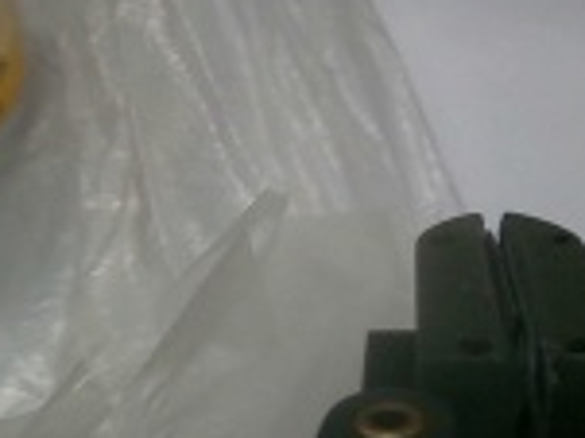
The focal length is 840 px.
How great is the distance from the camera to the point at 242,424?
145mm

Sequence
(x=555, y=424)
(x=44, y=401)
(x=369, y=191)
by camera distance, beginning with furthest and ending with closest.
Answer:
(x=369, y=191)
(x=44, y=401)
(x=555, y=424)

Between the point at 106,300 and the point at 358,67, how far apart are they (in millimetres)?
78

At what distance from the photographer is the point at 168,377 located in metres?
0.15

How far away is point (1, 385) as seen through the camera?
150 mm

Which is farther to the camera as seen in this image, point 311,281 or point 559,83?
point 559,83

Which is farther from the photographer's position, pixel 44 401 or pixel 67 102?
pixel 67 102

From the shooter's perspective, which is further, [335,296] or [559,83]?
[559,83]

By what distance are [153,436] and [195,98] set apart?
0.246ft

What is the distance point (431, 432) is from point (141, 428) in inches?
3.40

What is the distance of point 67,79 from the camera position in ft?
0.62

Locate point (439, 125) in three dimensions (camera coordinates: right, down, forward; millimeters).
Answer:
(33, -21, 184)

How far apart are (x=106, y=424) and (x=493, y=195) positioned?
87mm

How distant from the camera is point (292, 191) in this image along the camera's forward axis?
174mm

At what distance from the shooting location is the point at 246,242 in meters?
0.17

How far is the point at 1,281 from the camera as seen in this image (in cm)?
16.1

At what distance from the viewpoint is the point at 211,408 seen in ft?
0.48

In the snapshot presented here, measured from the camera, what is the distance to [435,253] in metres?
0.10

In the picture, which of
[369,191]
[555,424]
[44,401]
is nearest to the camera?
[555,424]

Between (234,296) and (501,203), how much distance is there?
5.8 cm

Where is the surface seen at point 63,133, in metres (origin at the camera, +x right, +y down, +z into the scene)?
(-0.046, -0.017, 0.180)

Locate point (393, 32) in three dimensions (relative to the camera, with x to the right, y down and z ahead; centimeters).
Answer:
(2.4, -4.4, 19.9)

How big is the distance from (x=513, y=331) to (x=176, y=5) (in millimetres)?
143
